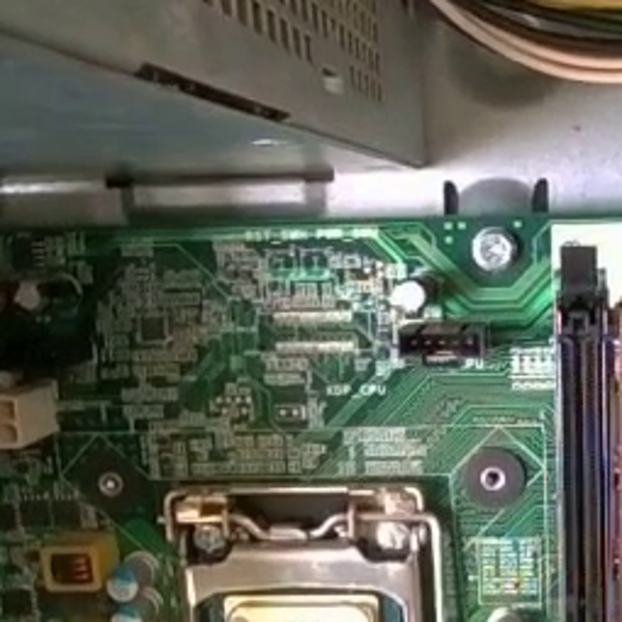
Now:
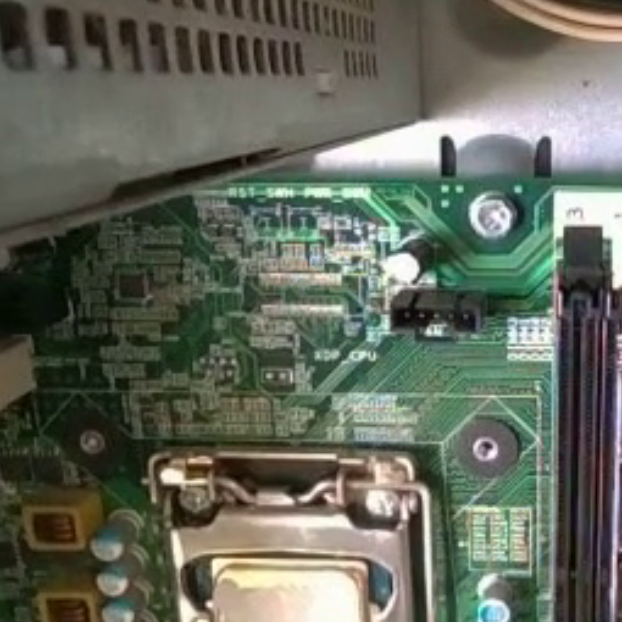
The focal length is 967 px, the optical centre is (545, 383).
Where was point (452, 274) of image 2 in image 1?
[457, 308]
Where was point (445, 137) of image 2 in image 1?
[447, 182]
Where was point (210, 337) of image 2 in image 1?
[227, 376]
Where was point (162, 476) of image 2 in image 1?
[177, 514]
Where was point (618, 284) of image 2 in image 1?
[613, 302]
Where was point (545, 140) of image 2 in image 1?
[541, 181]
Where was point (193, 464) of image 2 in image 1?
[208, 502]
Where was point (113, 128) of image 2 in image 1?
[144, 11]
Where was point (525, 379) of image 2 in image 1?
[530, 408]
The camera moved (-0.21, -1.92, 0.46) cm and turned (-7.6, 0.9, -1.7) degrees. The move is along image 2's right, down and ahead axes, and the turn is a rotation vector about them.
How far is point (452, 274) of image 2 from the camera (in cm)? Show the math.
Same point in image 1: (457, 308)
Lens distortion: small
Corrected for the turn = (457, 308) rotated by (7.6, -0.9, 1.7) degrees = (444, 174)
Disparity in y = 174 - 274 = -100 px
Pixels from centre = 174 - 383 = -209 px
Depth = (focal length * move down - pixels from centre * move ahead) / disparity = (967 * (-1.92) - (-209) * 0.46) / (-100) = (-1856.64 - (-96.14)) / (-100) = -1760.5 / (-100) = 17.6 cm
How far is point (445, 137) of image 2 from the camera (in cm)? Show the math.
Same point in image 1: (447, 182)
Lens distortion: small
Corrected for the turn = (447, 182) rotated by (7.6, -0.9, 1.7) degrees = (436, 40)
Disparity in y = 40 - 137 = -97 px
Pixels from centre = 40 - 383 = -343 px
Depth = (focal length * move down - pixels from centre * move ahead) / disparity = (967 * (-1.92) - (-343) * 0.46) / (-97) = (-1856.64 - (-157.78)) / (-97) = -1698.86 / (-97) = 17.5 cm
